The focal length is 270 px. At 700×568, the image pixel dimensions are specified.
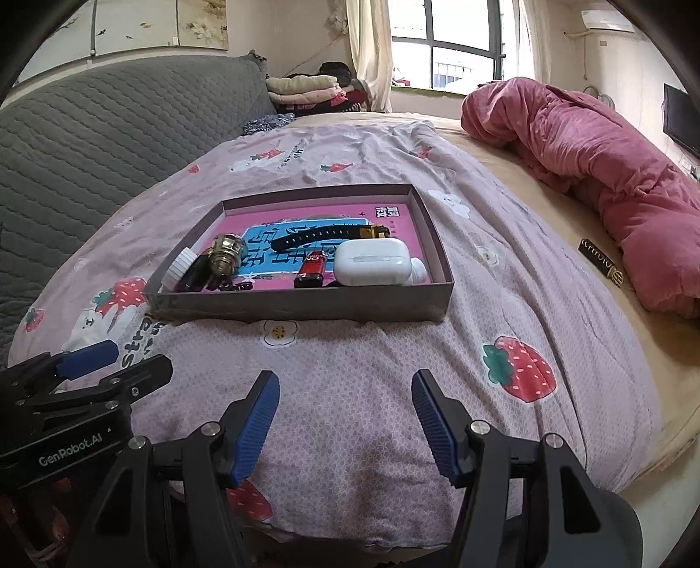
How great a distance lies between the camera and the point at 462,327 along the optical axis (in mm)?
206

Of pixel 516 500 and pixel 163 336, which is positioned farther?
pixel 163 336

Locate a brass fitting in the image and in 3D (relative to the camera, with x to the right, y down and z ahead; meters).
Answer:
(225, 253), at (-0.124, -0.054, 0.252)

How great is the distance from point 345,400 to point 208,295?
0.473ft

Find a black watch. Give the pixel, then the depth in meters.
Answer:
[325,235], 0.285 meters

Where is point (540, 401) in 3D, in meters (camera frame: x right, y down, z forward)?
(0.146, 0.073, 0.156)

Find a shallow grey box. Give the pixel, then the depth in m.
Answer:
(301, 306), 0.213 m

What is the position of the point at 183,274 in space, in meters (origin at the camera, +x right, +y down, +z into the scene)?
(-0.173, -0.034, 0.246)

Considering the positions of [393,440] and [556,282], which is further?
[556,282]

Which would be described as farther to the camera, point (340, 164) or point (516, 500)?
point (340, 164)

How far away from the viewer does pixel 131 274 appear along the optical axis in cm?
30.3

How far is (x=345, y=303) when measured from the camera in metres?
0.210

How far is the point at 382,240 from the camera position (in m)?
0.205

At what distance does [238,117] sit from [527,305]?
1537 millimetres

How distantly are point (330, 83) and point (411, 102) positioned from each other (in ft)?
4.020

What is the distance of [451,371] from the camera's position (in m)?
0.184

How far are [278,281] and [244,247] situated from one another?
0.194 ft

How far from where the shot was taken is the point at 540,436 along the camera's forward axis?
140mm

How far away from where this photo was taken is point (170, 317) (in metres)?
0.238

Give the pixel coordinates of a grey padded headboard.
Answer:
(88, 143)

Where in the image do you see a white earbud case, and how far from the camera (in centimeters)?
(371, 262), 19.2 centimeters

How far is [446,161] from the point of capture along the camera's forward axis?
49.3 cm

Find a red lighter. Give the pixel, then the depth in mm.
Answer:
[312,269], 223 mm
